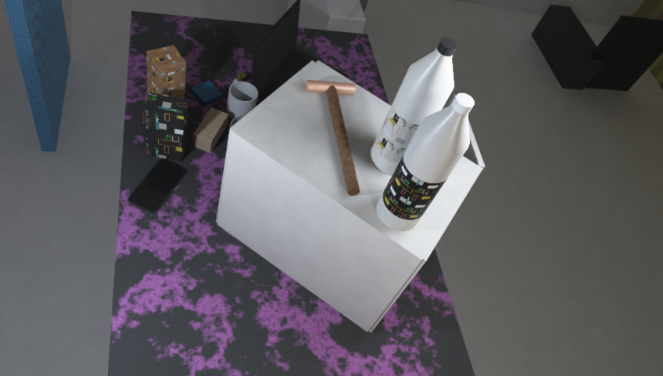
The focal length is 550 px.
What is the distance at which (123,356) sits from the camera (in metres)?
1.128

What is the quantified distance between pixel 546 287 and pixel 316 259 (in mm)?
1886

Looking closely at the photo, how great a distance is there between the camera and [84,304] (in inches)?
83.07

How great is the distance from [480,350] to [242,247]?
1494mm

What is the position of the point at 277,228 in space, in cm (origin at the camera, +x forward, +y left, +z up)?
(123.0, 12.1, -9.1)

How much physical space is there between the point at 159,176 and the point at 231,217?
245 millimetres

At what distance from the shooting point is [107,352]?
6.644 feet

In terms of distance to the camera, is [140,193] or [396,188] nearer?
[396,188]

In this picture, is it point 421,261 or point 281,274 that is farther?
point 281,274

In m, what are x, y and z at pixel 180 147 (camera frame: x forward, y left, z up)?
(1.415, 0.390, 0.104)

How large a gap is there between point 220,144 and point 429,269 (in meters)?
0.667

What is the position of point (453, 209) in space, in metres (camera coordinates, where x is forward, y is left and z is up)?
(1.123, -0.250, -0.044)

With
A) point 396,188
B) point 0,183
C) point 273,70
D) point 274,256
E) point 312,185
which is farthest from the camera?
point 0,183

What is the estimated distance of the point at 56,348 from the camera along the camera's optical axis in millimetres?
1990

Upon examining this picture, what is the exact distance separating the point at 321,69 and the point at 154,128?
44.5 centimetres

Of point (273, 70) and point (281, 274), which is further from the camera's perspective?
point (273, 70)

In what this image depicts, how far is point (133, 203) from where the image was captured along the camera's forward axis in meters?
1.340

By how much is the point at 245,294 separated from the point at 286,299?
98 mm

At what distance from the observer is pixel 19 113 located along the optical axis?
2561mm

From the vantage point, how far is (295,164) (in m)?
1.091

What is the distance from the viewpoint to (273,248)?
1.295 meters

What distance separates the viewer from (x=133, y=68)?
161.7cm

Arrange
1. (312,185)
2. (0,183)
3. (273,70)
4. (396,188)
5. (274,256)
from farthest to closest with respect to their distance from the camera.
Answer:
1. (0,183)
2. (273,70)
3. (274,256)
4. (312,185)
5. (396,188)
